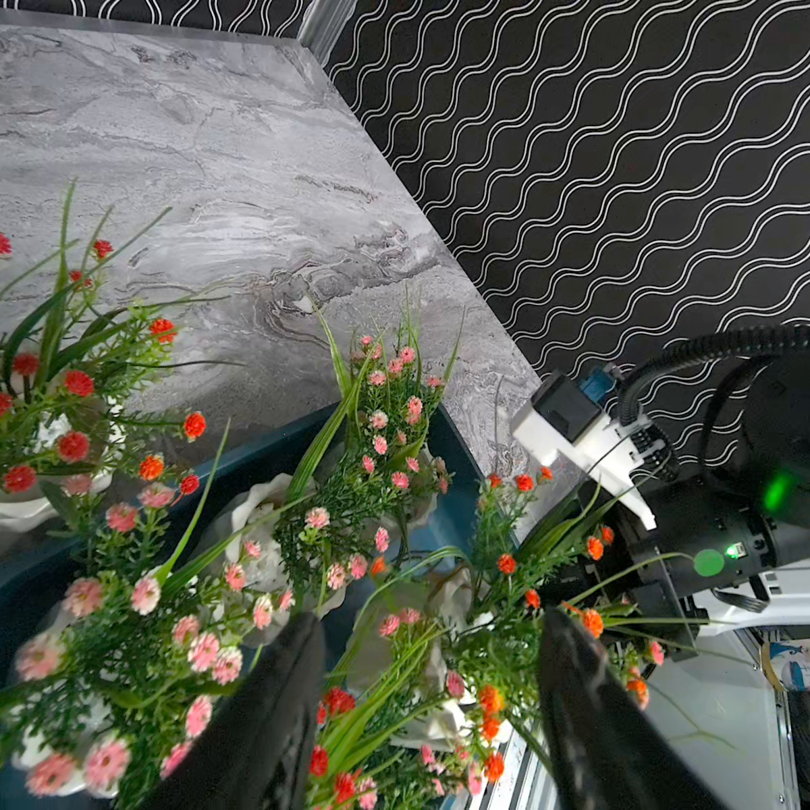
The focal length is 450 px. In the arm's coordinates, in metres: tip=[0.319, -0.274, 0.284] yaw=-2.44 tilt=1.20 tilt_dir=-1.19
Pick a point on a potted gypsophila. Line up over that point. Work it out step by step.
Potted gypsophila: at (9, 417)
Spot straight below the gripper: (245, 679)
Gap right in the picture: about -0.100 m
Gap up in the picture: about 0.073 m
Picture right, in the arm's axes = (cos(yaw), sin(yaw)) = (cos(-2.44), sin(-2.44)) = (-0.764, -0.645)
Picture up, in the arm's axes = (-sin(yaw), cos(yaw)) = (0.645, -0.764)
Move = gap right * picture right + gap up * picture up = -0.100 * (-0.764, -0.645) + 0.073 * (0.645, -0.764) = (0.123, 0.009) m
Target = tip + move = (0.319, -0.274) + (0.123, 0.009) = (0.442, -0.265) m
Distance to move = sqrt(0.123^2 + 0.009^2) = 0.123 m
Lined up to begin with (within 0.02 m)? 0.123 >= 0.02, so no
